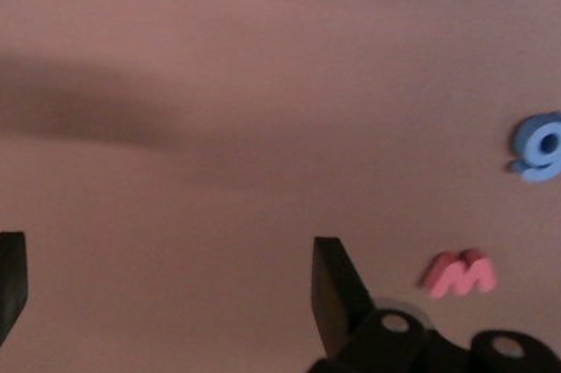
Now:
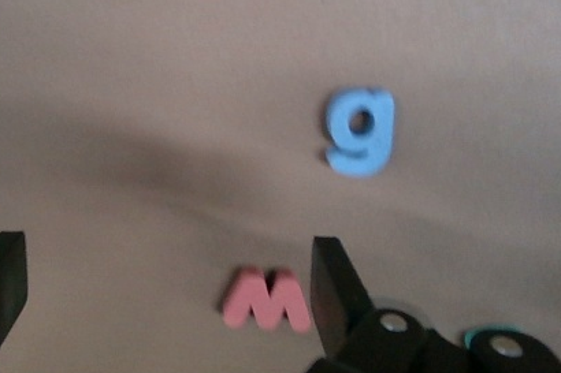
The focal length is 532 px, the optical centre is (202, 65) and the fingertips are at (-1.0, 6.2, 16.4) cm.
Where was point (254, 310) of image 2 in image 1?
[454, 284]
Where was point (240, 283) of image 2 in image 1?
[439, 265]
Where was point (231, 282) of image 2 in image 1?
[432, 264]
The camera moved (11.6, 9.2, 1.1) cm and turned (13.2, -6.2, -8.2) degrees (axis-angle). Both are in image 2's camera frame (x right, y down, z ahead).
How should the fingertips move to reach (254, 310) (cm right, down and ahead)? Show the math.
In image 1: (454, 284)
Lens distortion: small
Corrected for the turn = (454, 284) rotated by (-13.2, 6.2, 8.2) degrees = (522, 515)
Disparity in x = 522 − 254 = 268 px
Pixels from centre = 522 − 202 = 320 px
Depth = (focal length × move right − pixels from centre × move ahead) ÷ disparity = (532 × 11.6 − 320 × 1.1) ÷ 268 = (6171.2 − 352) ÷ 268 = 5819.2 ÷ 268 = 21.7 cm
Right of the camera = (x − centre x) × depth ÷ focal length = (254 − 202) × 21.7 ÷ 532 = 2.1 cm
Down from the camera = (y − centre y) × depth ÷ focal length = (310 − 65) × 21.7 ÷ 532 = 10.0 cm
Offset = (right, down, depth) − fingertips = (2.1, 10.0, 21.7) − (-1.0, 6.2, 16.4) = (3.1, 3.8, 5.3) cm
Would closing now pinch that exact spot? no
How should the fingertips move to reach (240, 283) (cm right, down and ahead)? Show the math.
In image 1: (439, 265)
Lens distortion: small
Corrected for the turn = (439, 265) rotated by (-13.2, 6.2, 8.2) degrees = (504, 484)
Disparity in x = 504 − 240 = 264 px
Pixels from centre = 504 − 202 = 302 px
Depth = (focal length × move right − pixels from centre × move ahead) ÷ disparity = (532 × 11.6 − 302 × 1.1) ÷ 264 = (6171.2 − 332.2) ÷ 264 = 5839 ÷ 264 = 22.1 cm
Right of the camera = (x − centre x) × depth ÷ focal length = (240 − 202) × 22.1 ÷ 532 = 1.6 cm
Down from the camera = (y − centre y) × depth ÷ focal length = (283 − 65) × 22.1 ÷ 532 = 9.1 cm
Offset = (right, down, depth) − fingertips = (1.6, 9.1, 22.1) − (-1.0, 6.2, 16.4) = (2.6, 2.9, 5.7) cm
Would closing now pinch that exact spot? no
